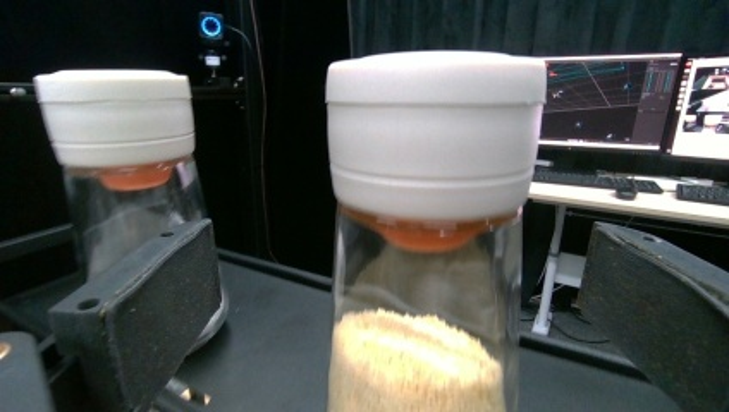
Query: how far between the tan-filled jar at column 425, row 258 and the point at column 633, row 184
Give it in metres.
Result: 1.81 m.
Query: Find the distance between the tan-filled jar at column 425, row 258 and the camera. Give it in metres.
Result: 0.08 m.
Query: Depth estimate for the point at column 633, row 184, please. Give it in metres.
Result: 1.52 m.
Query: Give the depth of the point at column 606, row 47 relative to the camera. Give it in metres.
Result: 1.82 m.
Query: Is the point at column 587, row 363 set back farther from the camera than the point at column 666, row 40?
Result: No.
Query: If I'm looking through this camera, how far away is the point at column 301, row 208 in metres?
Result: 1.48 m.
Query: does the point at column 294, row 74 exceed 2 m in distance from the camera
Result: No.
